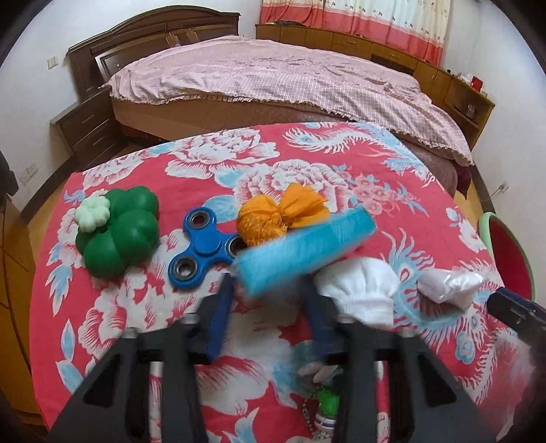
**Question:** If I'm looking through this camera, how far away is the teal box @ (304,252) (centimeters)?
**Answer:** It's 10.7 cm away.

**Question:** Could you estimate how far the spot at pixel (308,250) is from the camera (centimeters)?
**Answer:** I'd say 10.8 cm.

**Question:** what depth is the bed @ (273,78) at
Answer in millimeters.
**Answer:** It's 627 mm away.

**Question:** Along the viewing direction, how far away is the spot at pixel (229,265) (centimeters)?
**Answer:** Its depth is about 15.2 cm.

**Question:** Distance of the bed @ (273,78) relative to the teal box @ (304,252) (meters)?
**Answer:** approx 0.754 m

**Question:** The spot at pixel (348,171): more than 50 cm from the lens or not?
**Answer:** No

